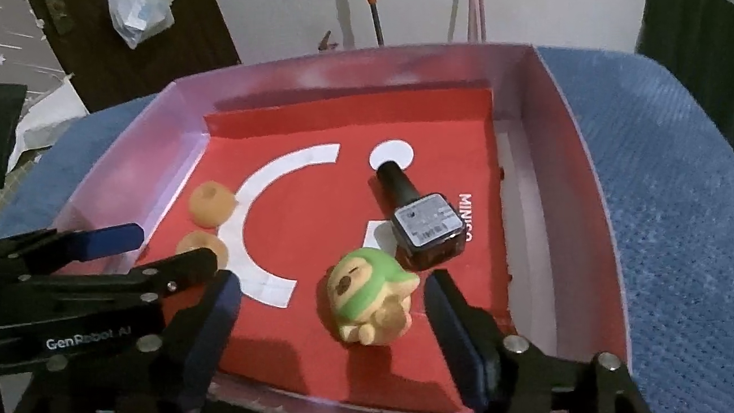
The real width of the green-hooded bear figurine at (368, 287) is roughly 40 mm.
